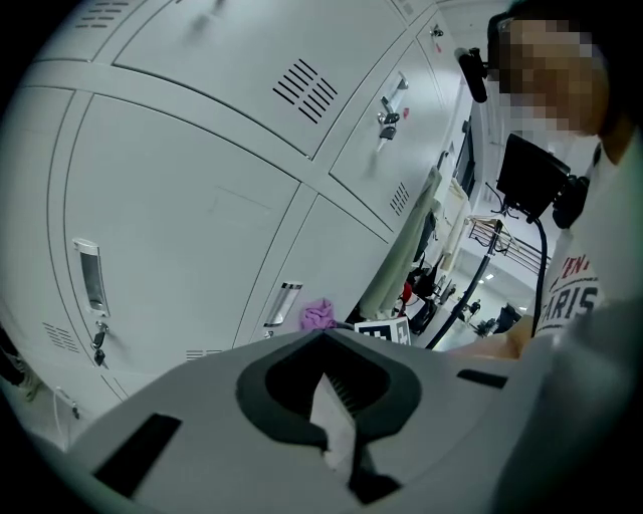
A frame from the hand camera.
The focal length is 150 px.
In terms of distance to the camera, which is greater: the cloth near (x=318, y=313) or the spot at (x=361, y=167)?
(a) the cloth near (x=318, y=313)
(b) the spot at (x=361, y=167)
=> (a)
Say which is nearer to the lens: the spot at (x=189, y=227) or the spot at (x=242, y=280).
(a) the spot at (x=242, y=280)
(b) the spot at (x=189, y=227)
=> (b)
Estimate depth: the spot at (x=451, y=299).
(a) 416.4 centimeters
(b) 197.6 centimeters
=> (a)
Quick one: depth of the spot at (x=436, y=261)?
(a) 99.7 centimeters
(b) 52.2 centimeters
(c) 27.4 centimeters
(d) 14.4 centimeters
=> (a)
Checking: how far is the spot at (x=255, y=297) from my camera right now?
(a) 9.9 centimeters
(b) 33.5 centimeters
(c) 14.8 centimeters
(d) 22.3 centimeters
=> (d)
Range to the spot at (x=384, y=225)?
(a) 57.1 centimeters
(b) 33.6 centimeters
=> (b)
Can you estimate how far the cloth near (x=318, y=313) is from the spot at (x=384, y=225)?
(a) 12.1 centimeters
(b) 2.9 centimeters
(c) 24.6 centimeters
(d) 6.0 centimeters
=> (c)
